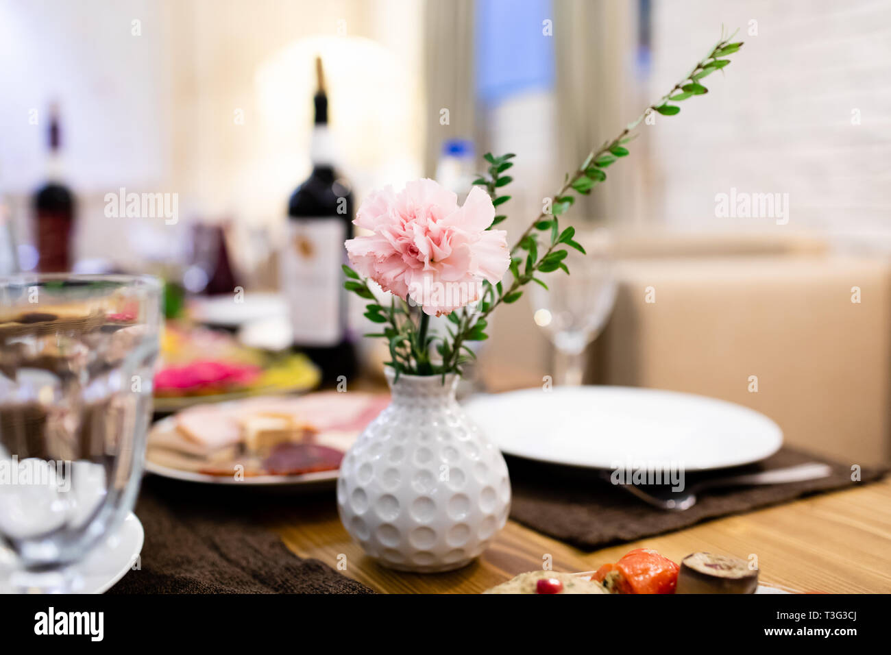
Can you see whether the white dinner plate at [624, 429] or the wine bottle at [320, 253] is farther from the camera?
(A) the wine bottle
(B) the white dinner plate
(A) the wine bottle

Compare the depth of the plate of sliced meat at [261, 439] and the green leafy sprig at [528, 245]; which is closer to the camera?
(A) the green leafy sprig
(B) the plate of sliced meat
(A) the green leafy sprig

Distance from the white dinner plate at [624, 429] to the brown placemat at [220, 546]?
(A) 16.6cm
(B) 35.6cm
(B) 35.6cm

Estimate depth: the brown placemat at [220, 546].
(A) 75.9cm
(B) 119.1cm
(A) 75.9cm

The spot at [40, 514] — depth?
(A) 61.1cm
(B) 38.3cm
(A) 61.1cm

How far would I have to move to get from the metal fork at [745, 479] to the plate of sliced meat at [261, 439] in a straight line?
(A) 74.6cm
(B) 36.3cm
(B) 36.3cm

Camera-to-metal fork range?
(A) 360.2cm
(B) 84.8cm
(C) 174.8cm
(B) 84.8cm

